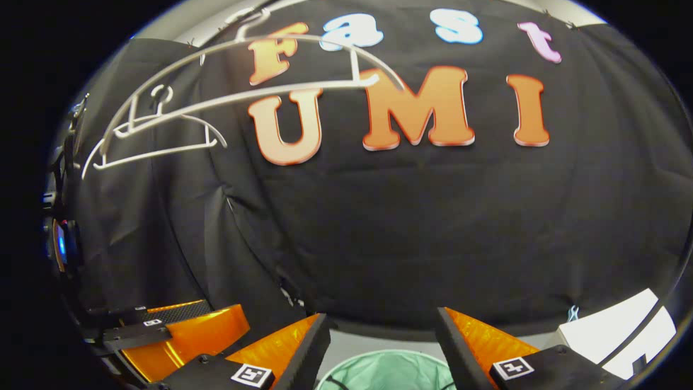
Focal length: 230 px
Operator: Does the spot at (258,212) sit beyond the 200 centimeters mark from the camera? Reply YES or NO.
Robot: NO
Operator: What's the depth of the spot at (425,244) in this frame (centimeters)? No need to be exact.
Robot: Around 80 centimeters
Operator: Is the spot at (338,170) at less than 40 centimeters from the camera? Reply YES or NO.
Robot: NO
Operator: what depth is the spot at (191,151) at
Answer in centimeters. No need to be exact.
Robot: Around 80 centimeters
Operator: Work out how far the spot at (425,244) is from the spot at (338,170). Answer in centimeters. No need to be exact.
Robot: Around 45 centimeters
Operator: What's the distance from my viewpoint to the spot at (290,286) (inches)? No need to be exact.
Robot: Around 43 inches
